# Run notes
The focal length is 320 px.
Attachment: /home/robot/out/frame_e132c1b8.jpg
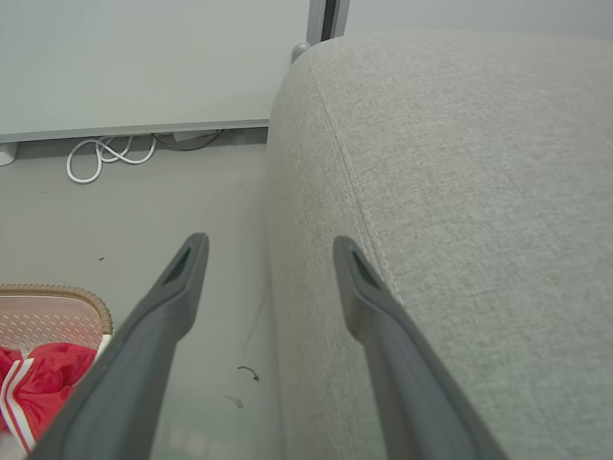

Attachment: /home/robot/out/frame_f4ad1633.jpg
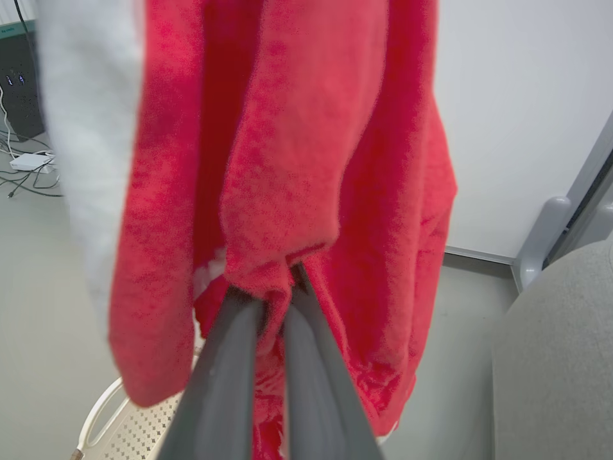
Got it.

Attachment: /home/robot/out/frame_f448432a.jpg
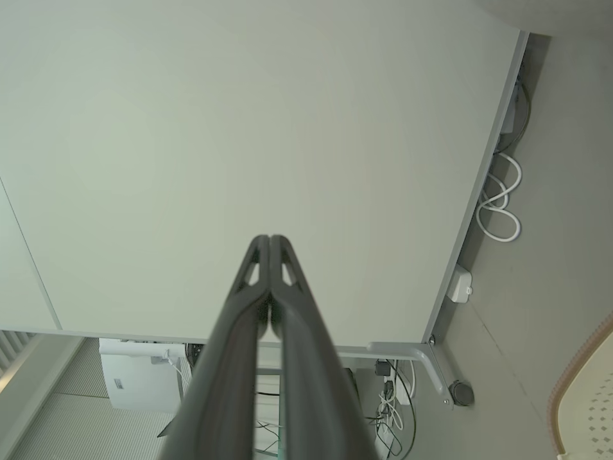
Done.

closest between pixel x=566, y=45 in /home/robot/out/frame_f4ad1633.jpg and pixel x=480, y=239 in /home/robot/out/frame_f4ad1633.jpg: pixel x=566, y=45 in /home/robot/out/frame_f4ad1633.jpg
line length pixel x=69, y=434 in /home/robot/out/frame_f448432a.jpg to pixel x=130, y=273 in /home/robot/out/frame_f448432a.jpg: 244.1 centimetres
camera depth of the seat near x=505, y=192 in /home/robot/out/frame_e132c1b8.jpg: 17.1 centimetres
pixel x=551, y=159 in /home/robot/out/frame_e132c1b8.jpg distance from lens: 18.7 centimetres
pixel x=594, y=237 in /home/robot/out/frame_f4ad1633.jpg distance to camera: 61.9 centimetres
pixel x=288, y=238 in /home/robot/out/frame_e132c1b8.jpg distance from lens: 25.2 centimetres
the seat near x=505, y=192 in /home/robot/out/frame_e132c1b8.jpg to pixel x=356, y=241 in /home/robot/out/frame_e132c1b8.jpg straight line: 8.0 centimetres
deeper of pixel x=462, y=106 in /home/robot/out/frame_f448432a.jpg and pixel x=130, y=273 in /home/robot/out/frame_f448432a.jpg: pixel x=130, y=273 in /home/robot/out/frame_f448432a.jpg
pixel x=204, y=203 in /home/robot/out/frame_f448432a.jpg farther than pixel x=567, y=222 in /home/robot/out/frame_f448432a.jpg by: 14.0 centimetres
